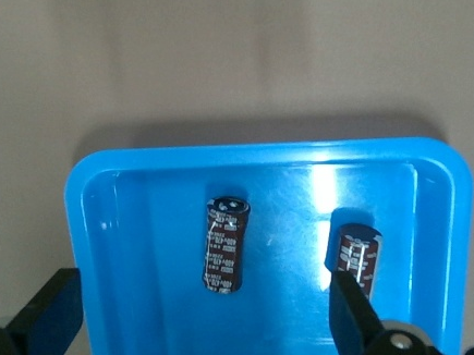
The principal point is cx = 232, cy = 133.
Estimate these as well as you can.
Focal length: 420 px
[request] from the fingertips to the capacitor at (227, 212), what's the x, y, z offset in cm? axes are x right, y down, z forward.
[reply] (0.7, -1.0, 11.2)
